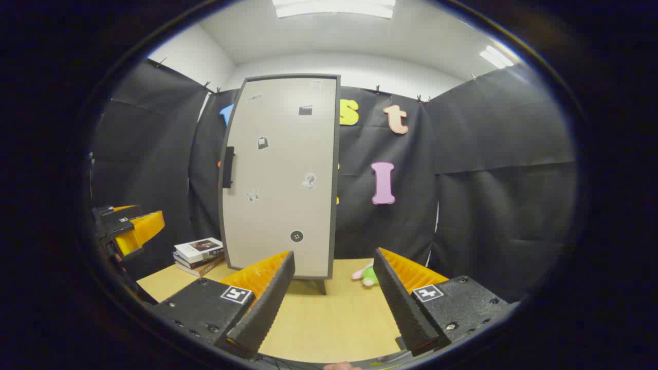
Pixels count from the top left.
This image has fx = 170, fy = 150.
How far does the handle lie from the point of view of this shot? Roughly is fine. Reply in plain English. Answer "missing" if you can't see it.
The handle appears at a camera distance of 46 cm.
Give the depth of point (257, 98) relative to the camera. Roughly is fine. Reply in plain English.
The estimated depth of point (257, 98) from the camera is 47 cm.
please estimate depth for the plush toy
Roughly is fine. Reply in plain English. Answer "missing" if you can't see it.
The plush toy is at a depth of 66 cm.
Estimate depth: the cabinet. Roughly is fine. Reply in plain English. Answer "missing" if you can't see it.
The cabinet lies at roughly 49 cm from the camera.
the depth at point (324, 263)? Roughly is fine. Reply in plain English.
From the viewpoint of this photo, point (324, 263) is 51 cm away.
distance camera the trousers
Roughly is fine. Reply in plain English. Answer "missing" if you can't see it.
missing
